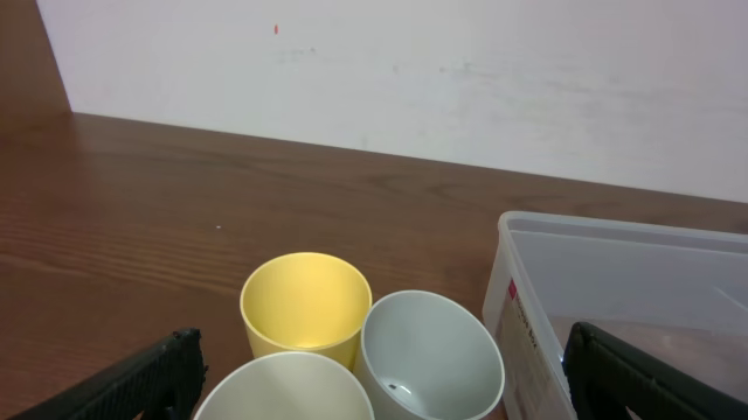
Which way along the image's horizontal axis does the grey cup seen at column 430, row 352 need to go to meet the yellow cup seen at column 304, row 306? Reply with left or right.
Left

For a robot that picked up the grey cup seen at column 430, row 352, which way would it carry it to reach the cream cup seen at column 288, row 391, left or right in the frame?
Left

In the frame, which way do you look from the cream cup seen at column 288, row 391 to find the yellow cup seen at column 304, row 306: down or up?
Up

